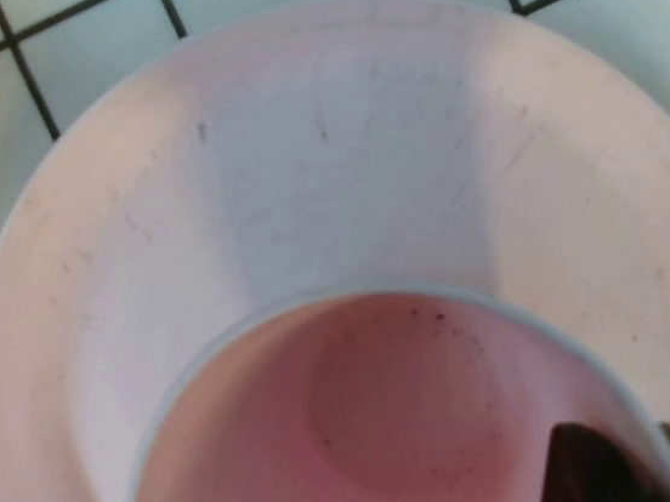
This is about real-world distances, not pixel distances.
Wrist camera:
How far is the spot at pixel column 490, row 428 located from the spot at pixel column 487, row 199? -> 6.6 centimetres
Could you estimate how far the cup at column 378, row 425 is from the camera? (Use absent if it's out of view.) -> 20.6 centimetres
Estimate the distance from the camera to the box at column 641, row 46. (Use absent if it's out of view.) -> absent
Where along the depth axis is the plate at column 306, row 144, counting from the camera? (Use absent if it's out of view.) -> 21.8 centimetres
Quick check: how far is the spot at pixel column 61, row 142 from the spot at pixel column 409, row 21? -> 10.4 centimetres
